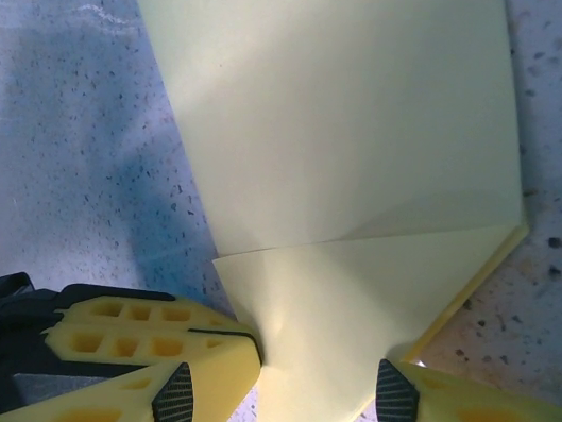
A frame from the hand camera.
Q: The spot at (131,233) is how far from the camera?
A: 0.200 meters
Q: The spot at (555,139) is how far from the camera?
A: 0.068 meters
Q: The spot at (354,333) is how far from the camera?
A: 0.108 meters
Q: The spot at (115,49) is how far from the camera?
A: 0.171 meters
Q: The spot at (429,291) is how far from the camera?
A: 0.090 meters
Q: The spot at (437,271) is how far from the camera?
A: 0.088 meters
